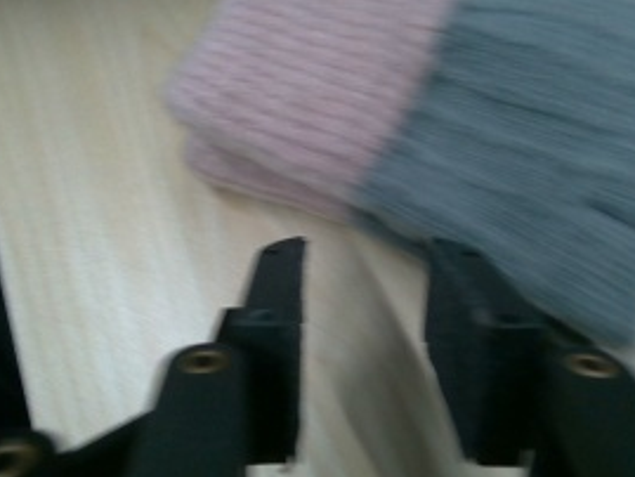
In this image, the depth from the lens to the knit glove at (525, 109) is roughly 5.6 in.
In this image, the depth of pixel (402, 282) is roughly 5.2 in.
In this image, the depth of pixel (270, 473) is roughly 4.6 in.
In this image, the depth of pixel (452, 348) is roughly 3.2 in.
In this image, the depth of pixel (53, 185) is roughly 6.4 in.
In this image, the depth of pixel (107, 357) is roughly 5.3 in.
